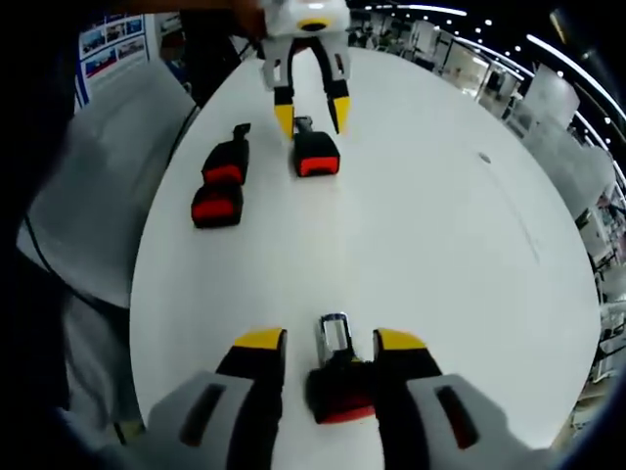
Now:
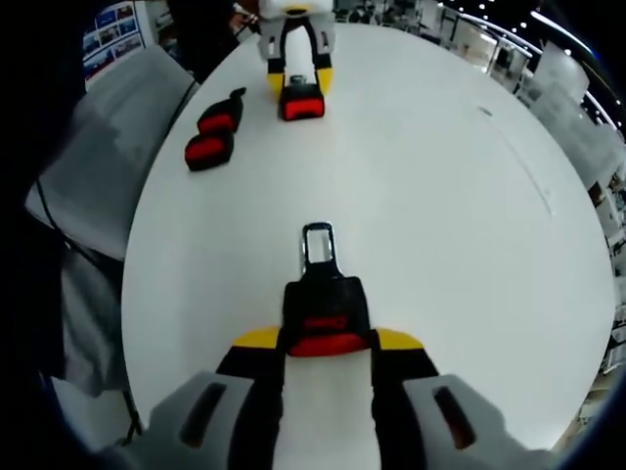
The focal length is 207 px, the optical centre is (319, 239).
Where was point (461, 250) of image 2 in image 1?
[458, 318]
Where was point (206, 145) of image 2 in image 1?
[215, 204]
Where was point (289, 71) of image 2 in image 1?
[297, 103]
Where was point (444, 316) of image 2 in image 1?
hidden
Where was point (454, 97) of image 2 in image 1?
[458, 141]
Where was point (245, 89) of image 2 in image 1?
[249, 125]
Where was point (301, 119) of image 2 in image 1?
[315, 176]
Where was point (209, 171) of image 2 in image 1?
[217, 231]
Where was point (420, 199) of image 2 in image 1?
[427, 272]
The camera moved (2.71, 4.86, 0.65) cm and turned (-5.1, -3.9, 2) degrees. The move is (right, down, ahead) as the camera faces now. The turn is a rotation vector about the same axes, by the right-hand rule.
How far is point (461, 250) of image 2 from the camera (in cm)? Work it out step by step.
In image 1: (458, 318)
Lens distortion: too large to triangulate
Depth by eye ≈ 14.6 cm
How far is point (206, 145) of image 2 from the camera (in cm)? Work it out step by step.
In image 1: (215, 204)
Lens distortion: too large to triangulate
Depth by eye ≈ 16.9 cm
